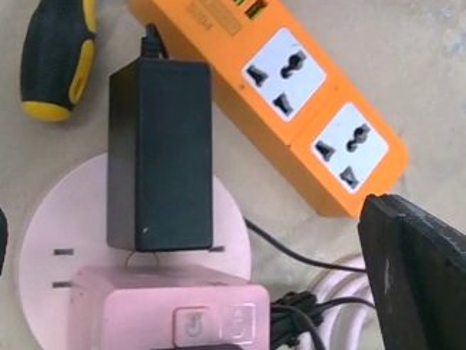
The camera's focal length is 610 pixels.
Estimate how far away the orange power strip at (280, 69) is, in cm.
29.7
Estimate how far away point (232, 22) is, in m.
0.28
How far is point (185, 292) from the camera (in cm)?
20.3
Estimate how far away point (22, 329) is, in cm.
26.1
